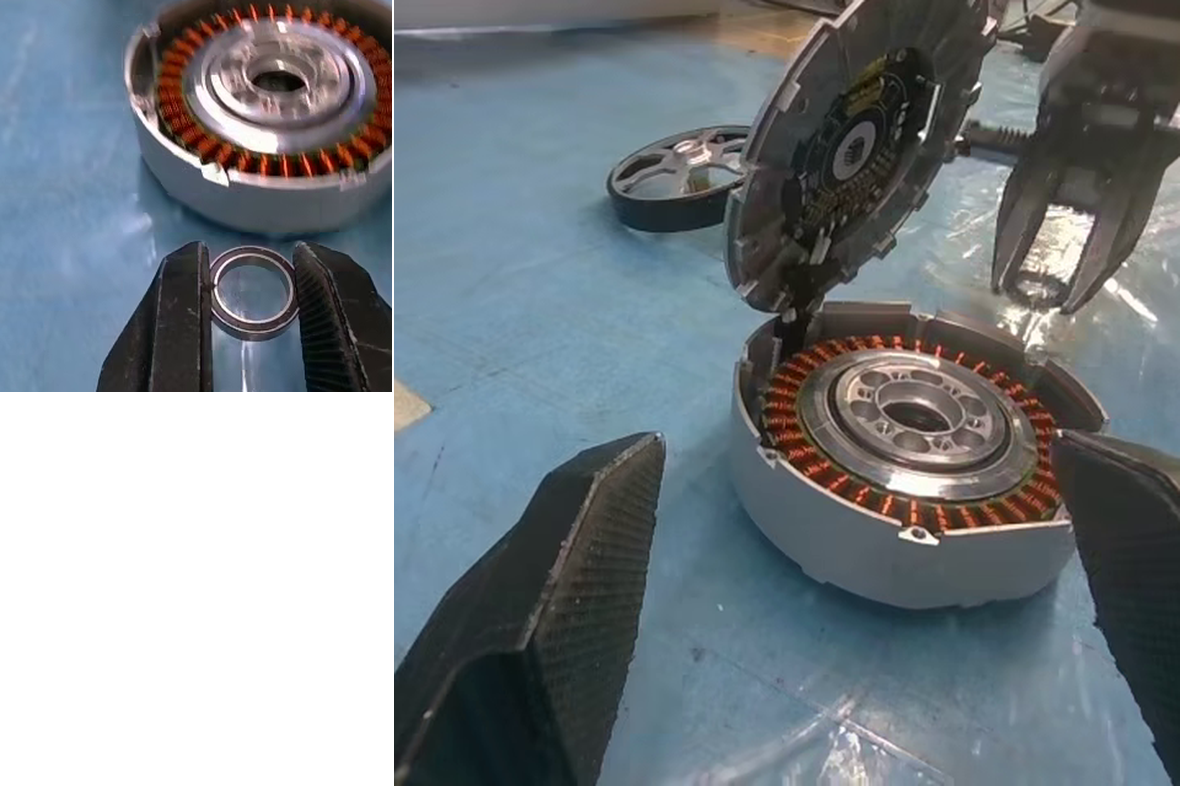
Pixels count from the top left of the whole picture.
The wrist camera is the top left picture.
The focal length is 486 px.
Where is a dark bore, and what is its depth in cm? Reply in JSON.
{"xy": [276, 79], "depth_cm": 15.0}
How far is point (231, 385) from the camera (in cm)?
11.9
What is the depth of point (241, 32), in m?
0.158
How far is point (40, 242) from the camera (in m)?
0.147
